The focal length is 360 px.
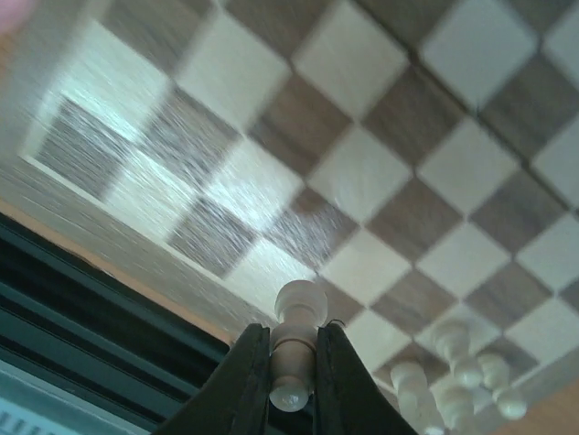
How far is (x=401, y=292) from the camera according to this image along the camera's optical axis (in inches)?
6.42

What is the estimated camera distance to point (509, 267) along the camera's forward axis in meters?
0.16

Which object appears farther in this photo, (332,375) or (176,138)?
(176,138)

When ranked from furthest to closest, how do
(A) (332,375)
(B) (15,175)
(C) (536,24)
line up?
(B) (15,175) → (C) (536,24) → (A) (332,375)

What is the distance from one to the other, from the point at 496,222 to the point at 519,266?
2.6 cm

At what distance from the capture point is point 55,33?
0.12 metres

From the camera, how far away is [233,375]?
62mm

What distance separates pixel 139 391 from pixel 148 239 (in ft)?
0.43

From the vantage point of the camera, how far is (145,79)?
128mm

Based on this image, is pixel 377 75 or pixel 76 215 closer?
pixel 377 75

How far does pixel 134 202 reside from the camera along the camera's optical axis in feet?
0.49

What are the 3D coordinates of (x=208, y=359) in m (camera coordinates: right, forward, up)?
(-0.055, 0.243, -0.096)

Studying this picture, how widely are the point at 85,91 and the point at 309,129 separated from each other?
8.4 centimetres

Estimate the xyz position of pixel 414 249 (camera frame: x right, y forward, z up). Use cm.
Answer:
(5.4, 15.4, -1.4)

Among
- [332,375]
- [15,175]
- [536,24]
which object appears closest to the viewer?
[332,375]

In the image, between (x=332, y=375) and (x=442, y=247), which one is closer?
(x=332, y=375)

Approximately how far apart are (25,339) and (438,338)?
23.6 centimetres

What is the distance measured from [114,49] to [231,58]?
1.62 inches

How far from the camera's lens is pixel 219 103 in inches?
5.16

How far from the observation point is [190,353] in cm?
23.9

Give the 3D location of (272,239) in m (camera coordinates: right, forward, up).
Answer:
(-0.007, 0.154, -0.009)

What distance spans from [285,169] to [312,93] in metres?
0.03

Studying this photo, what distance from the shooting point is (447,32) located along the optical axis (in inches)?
4.70
